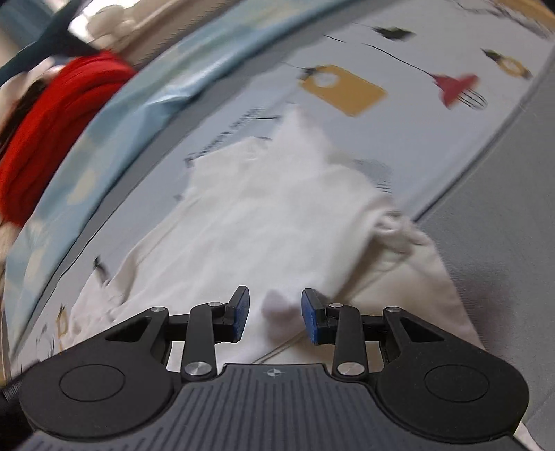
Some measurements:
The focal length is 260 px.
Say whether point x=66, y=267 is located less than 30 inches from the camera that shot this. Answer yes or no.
yes

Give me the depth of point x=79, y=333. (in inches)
12 inches

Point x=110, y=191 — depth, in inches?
17 inches

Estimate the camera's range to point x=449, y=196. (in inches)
7 inches

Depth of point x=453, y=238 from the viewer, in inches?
7 inches

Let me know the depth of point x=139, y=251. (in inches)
13 inches

